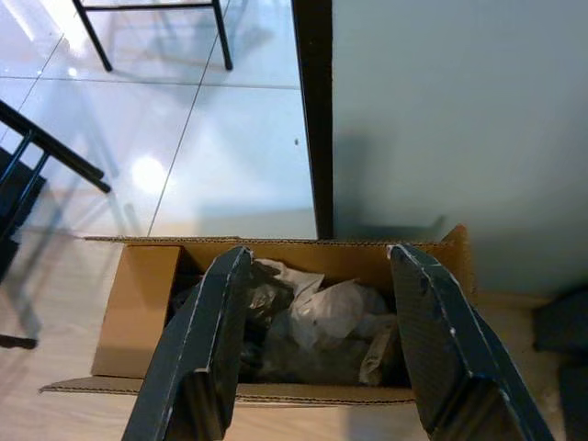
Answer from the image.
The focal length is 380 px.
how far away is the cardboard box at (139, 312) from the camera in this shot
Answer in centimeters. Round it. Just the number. 49
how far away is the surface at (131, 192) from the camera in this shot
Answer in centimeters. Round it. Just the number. 93
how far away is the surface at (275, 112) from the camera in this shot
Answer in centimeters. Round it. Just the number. 98
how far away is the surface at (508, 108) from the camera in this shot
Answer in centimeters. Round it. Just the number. 29
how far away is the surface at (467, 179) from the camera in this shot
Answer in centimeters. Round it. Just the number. 39
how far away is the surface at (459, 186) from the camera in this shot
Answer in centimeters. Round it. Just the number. 41
